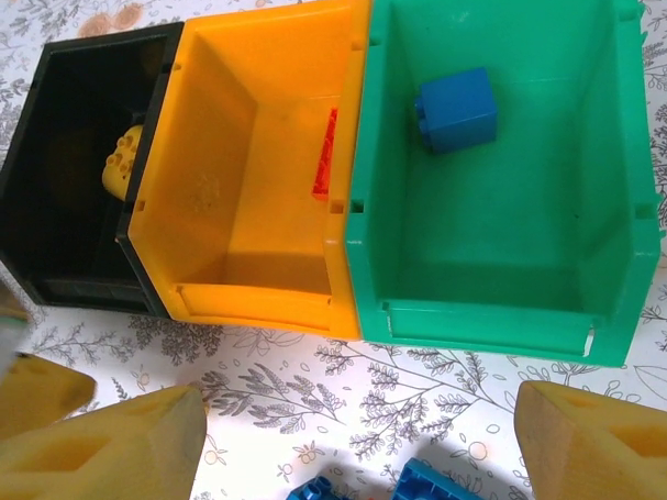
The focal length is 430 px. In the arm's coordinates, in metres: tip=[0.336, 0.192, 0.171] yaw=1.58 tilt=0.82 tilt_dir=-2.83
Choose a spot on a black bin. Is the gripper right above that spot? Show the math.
Black bin: pixel (66, 252)
Going straight down, the gripper lands at: (445, 394)
Offset right in the image ≈ -0.260 m
Offset up in the image ≈ 0.099 m
Image right, in the arm's axes = (cos(yaw), sin(yaw)) = (cos(1.58), sin(1.58)) = (-0.009, 1.000)
Image up, in the arm's axes = (-sin(yaw), cos(yaw)) = (-1.000, -0.009)
Move = offset right × image right + offset up × image up = -0.260 × (-0.009, 1.000) + 0.099 × (-1.000, -0.009) = (-0.097, -0.261) m
New position = tip + move = (0.336, 0.192) + (-0.097, -0.261) = (0.239, -0.069) m
Distance to move = √((-0.097)² + (-0.261)²) = 0.278 m
Lined up (within 0.02 m)? 0.278 ≥ 0.02, so no
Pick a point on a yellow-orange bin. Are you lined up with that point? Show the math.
Yellow-orange bin: pixel (253, 296)
Going straight down, the gripper lands at: (445, 394)
Offset right in the image ≈ -0.094 m
Offset up in the image ≈ 0.052 m
Image right, in the arm's axes = (cos(yaw), sin(yaw)) = (cos(1.58), sin(1.58)) = (-0.009, 1.000)
Image up, in the arm's axes = (-sin(yaw), cos(yaw)) = (-1.000, -0.009)
Move = offset right × image right + offset up × image up = -0.094 × (-0.009, 1.000) + 0.052 × (-1.000, -0.009) = (-0.051, -0.094) m
New position = tip + move = (0.336, 0.192) + (-0.051, -0.094) = (0.285, 0.098) m
Distance to move = √((-0.051)² + (-0.094)²) = 0.107 m
Lined up (within 0.02 m)? 0.107 ≥ 0.02, so no
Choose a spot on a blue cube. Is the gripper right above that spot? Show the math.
Blue cube: pixel (456, 109)
Going straight down, the gripper lands at: (445, 394)
Offset right in the image ≈ 0.023 m
Offset up in the image ≈ 0.150 m
Image right, in the arm's axes = (cos(yaw), sin(yaw)) = (cos(1.58), sin(1.58)) = (-0.009, 1.000)
Image up, in the arm's axes = (-sin(yaw), cos(yaw)) = (-1.000, -0.009)
Move = offset right × image right + offset up × image up = 0.023 × (-0.009, 1.000) + 0.150 × (-1.000, -0.009) = (-0.150, 0.022) m
New position = tip + move = (0.336, 0.192) + (-0.150, 0.022) = (0.186, 0.214) m
Distance to move = √((-0.150)² + 0.022²) = 0.152 m
Lined up (within 0.02 m)? 0.152 ≥ 0.02, so no
